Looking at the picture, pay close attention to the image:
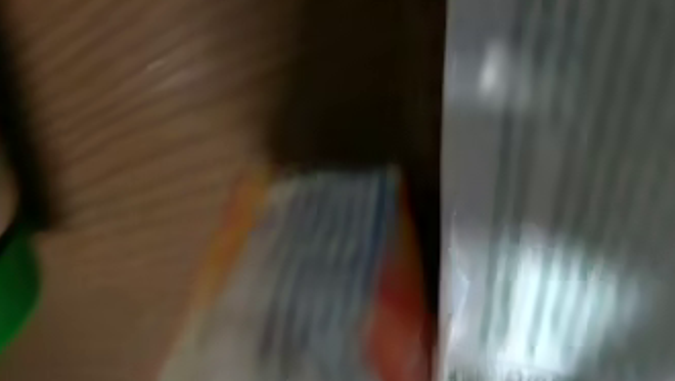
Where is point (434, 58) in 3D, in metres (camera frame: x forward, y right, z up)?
(0.094, 0.013, 0.018)

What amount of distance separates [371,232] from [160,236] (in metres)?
0.072

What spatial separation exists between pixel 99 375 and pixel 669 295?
0.569ft

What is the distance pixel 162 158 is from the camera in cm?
13.3

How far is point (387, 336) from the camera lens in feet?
0.253

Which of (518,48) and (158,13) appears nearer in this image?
(518,48)

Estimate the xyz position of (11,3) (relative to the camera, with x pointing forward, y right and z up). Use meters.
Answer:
(0.129, -0.063, 0.036)

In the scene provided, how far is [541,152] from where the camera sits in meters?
0.081

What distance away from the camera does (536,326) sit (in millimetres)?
86

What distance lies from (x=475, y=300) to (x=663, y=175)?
0.089 feet

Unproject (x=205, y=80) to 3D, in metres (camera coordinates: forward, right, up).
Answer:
(0.116, -0.023, 0.019)

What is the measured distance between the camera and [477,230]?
0.084 meters

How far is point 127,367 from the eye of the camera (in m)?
0.191

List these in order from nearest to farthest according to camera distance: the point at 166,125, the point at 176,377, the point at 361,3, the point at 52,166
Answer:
the point at 176,377 → the point at 361,3 → the point at 166,125 → the point at 52,166

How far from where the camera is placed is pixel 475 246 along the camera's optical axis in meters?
0.085

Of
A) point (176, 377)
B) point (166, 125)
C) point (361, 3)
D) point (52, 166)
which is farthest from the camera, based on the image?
point (52, 166)

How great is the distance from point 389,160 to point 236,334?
0.043 m

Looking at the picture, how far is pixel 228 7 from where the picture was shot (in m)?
0.106

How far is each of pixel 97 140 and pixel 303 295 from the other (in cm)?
7.9

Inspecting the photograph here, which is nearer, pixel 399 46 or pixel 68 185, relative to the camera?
pixel 399 46

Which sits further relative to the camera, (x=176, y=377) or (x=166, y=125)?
(x=166, y=125)

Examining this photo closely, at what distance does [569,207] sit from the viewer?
3.23 inches
